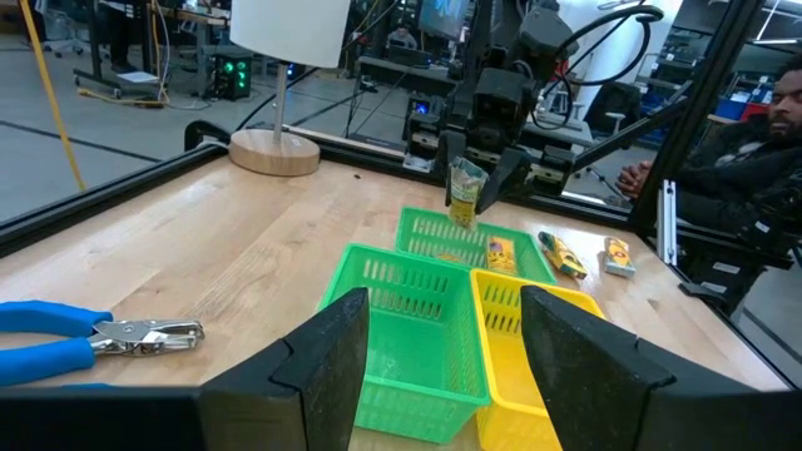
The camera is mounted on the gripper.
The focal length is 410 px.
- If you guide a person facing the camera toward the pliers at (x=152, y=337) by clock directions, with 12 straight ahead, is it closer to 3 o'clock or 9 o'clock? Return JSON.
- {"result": "3 o'clock"}
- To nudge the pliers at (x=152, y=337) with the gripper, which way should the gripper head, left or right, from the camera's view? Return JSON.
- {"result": "left"}
